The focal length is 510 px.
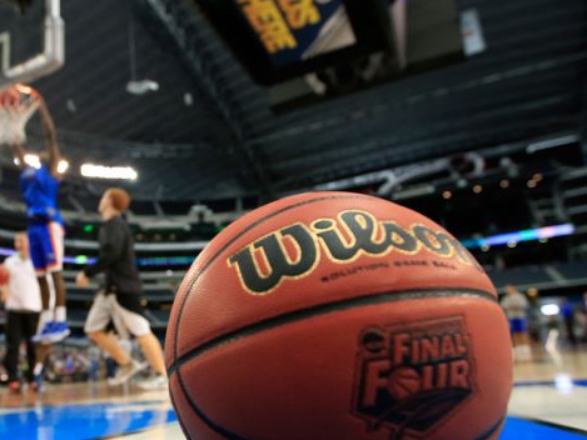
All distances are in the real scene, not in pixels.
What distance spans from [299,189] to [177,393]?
1124 inches

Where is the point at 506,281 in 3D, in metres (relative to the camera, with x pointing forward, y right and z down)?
(28.99, 11.51, 3.41)

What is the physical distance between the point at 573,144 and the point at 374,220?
30.8 metres

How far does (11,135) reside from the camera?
6253 mm

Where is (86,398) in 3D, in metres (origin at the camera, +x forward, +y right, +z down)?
(5.10, -2.15, 1.86)

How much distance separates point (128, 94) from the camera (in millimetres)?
20262

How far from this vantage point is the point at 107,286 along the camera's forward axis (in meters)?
4.56

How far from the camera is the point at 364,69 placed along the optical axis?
891cm

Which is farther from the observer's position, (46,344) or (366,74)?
(366,74)

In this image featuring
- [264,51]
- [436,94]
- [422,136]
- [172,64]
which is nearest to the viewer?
[264,51]

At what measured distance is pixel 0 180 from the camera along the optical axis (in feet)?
88.7

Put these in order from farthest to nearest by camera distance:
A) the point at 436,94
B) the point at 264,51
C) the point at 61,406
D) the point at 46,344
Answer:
the point at 436,94
the point at 264,51
the point at 46,344
the point at 61,406

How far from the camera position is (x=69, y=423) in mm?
3016

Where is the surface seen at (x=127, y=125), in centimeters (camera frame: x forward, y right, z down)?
(2245, -752, -425)

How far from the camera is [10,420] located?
324 centimetres

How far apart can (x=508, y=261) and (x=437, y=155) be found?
9136mm

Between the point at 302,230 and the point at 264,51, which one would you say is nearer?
the point at 302,230

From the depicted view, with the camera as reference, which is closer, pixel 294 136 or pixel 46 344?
pixel 46 344

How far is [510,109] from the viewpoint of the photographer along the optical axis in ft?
81.7

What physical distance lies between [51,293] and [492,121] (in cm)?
2443

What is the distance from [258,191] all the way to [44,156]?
22.6 meters

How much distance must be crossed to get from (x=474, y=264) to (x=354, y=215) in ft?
1.04

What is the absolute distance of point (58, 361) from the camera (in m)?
19.1
